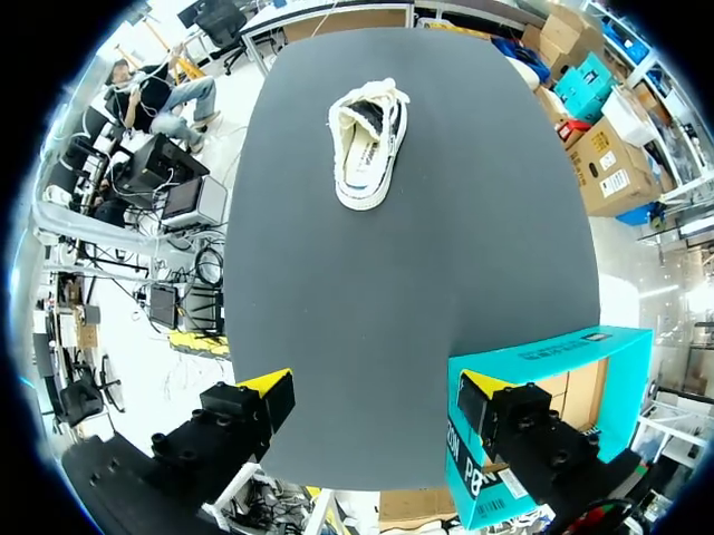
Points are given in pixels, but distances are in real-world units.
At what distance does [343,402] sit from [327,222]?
0.271 m

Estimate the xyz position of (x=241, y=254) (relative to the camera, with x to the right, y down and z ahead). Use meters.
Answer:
(-0.216, -0.048, 0.343)

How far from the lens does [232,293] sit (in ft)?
1.109

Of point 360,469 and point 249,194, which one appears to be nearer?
point 360,469

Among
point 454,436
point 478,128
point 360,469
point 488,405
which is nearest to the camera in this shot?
point 488,405

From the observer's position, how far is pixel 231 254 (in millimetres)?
344

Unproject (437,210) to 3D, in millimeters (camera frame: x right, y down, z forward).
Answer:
(99, -111, 332)

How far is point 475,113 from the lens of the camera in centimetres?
34.6

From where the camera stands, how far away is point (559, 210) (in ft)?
1.057

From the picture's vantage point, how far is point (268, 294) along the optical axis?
1.097ft

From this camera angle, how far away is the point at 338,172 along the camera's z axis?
0.296 metres

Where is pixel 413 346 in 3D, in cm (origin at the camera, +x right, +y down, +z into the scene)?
(5.7, 8.8, 31.8)

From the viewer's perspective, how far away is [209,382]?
1104mm

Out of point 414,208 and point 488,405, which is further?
point 414,208

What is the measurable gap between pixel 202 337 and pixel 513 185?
4.238ft

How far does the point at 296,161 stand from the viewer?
0.352 metres

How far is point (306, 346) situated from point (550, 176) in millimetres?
541

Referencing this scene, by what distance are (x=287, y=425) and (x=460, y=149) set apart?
1.798 feet

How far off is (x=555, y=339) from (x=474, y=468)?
24.9 cm

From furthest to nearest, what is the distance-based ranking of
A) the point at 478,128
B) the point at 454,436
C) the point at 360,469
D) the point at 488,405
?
the point at 478,128, the point at 360,469, the point at 454,436, the point at 488,405

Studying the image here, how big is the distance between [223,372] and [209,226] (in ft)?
2.747

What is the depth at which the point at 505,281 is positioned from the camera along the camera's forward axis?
1.042 feet
